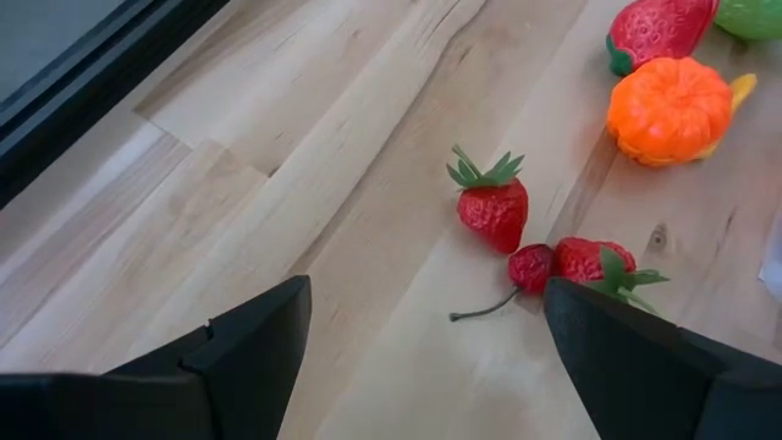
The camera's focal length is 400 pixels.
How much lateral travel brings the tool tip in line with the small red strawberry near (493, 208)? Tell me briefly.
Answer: Close to 33 millimeters to the right.
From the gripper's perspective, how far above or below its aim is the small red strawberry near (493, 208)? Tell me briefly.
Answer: Offset is 3 millimeters up.
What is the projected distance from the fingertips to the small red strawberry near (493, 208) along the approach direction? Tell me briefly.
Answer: Around 68 millimeters to go.
